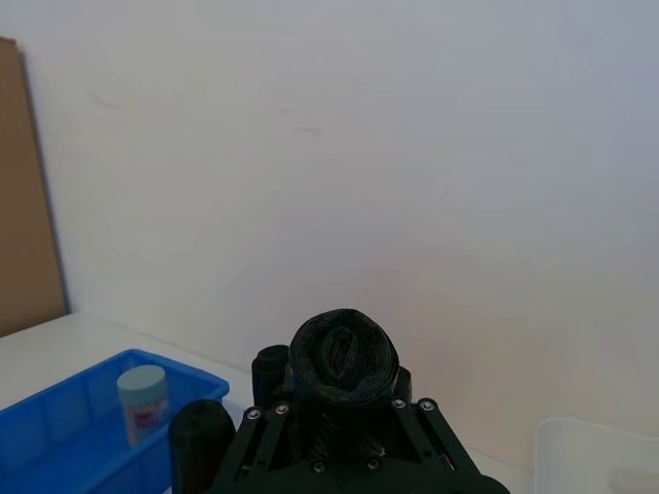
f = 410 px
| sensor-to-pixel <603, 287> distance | 34.9 cm |
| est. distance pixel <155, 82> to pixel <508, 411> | 60.2 cm |
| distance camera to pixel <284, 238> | 51.5 cm |
